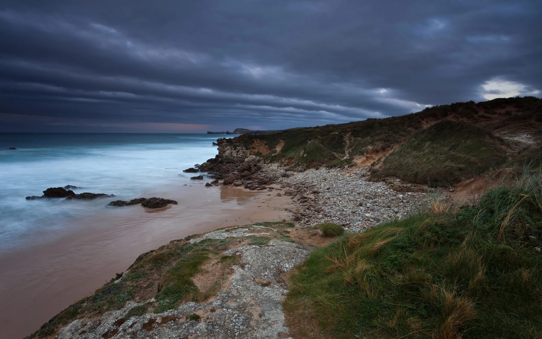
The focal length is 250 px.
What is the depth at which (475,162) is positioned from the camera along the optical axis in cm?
1242

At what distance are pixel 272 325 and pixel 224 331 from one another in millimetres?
735

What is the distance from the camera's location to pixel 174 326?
3.93 meters

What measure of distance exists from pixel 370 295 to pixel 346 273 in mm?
709

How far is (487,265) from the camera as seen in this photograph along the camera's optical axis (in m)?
3.69

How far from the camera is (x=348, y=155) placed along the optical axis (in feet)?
86.0

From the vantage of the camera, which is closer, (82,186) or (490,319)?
(490,319)

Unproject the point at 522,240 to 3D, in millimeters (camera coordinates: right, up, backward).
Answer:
(3980, -1117, -3938)

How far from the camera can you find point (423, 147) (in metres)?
16.5

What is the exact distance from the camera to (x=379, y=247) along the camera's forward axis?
15.8 feet

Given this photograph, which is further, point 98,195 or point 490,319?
point 98,195

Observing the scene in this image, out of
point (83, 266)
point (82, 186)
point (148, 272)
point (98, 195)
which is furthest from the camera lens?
point (82, 186)

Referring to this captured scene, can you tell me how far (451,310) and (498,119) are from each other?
962 inches

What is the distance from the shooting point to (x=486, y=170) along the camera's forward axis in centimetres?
1177

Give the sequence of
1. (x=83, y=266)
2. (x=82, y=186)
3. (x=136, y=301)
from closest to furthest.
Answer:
(x=136, y=301) → (x=83, y=266) → (x=82, y=186)

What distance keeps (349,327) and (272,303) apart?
143 centimetres

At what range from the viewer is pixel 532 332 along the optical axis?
276 cm

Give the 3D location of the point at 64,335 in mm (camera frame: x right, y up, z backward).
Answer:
(-3476, -2798, -4199)

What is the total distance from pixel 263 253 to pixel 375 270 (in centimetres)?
291

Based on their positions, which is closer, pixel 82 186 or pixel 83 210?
pixel 83 210

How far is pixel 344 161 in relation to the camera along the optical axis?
23344 mm

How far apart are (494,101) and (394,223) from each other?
1059 inches

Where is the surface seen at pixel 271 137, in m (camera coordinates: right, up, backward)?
(0.15, 5.03, -39.53)
